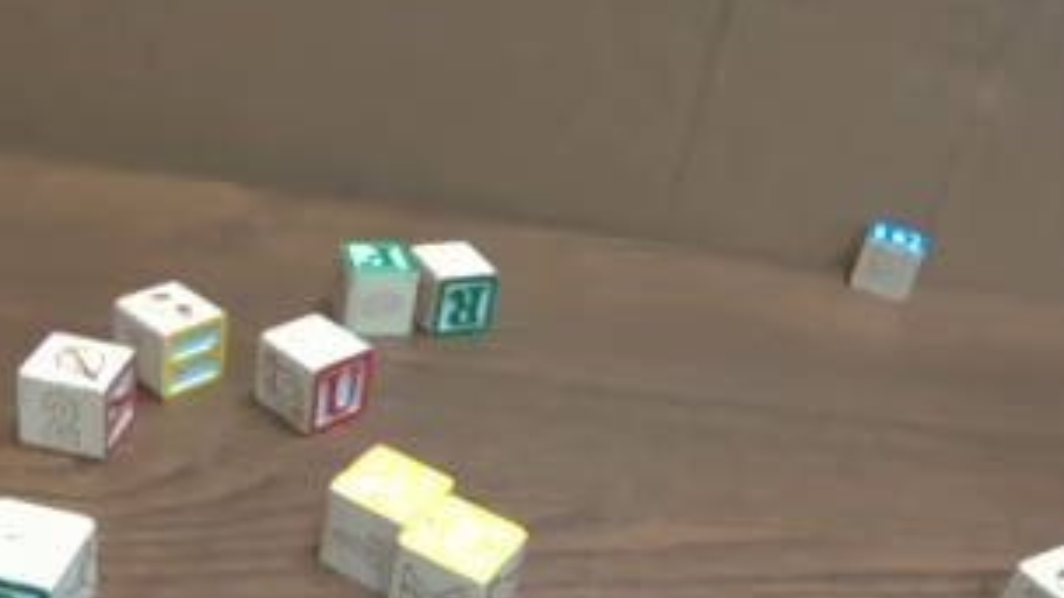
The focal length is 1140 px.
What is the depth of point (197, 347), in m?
0.429
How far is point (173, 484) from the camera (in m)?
0.383
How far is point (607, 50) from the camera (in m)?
0.582
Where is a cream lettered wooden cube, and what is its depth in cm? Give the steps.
Pixel: (169, 323)
Edge pixels: (155, 288), (192, 387)
Span in the image = sqrt((192 - 155)^2 + (387 - 288)^2) = 106 px
True span ≈ 4.0 cm
Depth = focal length * true span / span in the image = 1140 * 4.0 / 106 = 43.0 cm
